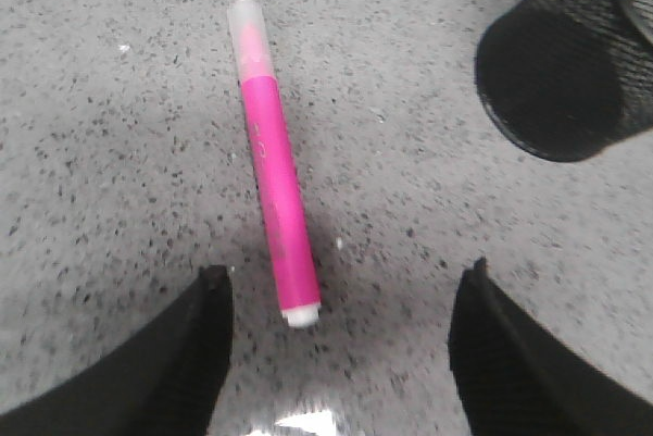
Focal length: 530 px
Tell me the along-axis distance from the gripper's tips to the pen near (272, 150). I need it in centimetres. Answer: 10.0 centimetres from the fingertips.
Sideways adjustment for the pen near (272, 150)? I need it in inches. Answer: Should be 1.1 inches left.
